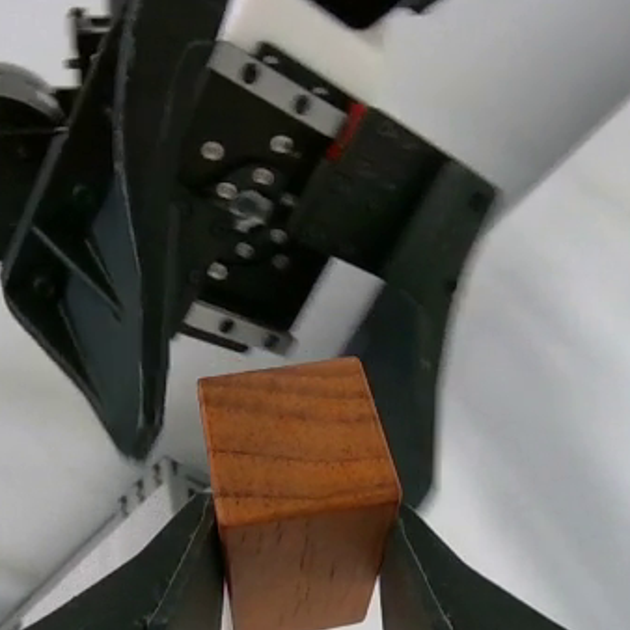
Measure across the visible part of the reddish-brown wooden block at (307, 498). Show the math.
Physical size ≈ 2.9 cm
Edge pixels: (215, 513), (399, 484)
Apparent size = √((399 − 215)² + (513 − 484)²) = 186 px
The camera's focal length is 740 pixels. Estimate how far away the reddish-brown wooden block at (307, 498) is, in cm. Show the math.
Depth = focal length × physical size ÷ apparent size = 740 × 2.9 ÷ 186 = 11.5 cm
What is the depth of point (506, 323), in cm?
56.7
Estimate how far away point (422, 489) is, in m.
0.23
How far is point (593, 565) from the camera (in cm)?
42.7
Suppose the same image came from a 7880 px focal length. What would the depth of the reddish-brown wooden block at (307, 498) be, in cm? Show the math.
Depth = focal length × physical size ÷ apparent size = 7880 × 2.9 ÷ 186 = 122.9 cm
